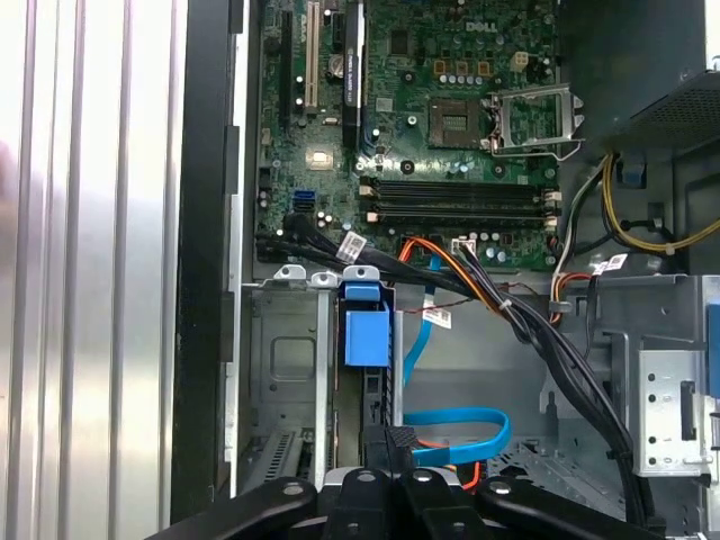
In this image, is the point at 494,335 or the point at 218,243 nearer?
the point at 218,243

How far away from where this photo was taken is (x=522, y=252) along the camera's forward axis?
36.4 cm

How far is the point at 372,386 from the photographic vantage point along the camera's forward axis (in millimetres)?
220

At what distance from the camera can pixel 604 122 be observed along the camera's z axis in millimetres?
315

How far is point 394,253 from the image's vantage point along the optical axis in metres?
0.353

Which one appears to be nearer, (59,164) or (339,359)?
(339,359)

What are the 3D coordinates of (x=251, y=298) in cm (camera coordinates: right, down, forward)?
(-8.6, 1.8, 36.0)

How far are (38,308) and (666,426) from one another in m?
0.440

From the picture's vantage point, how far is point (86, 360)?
361 millimetres

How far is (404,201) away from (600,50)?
17.8 cm

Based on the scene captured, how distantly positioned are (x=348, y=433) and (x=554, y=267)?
0.775 ft

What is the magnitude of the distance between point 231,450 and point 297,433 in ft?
0.507

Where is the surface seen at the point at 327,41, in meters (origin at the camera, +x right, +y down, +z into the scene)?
(-0.025, -0.192, 0.361)

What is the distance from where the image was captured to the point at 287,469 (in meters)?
0.273

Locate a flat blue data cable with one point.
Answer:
(483,451)

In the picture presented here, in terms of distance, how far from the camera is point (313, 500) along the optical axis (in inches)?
4.50

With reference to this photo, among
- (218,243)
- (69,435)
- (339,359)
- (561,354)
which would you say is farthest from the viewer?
(69,435)

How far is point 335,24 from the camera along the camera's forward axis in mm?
357
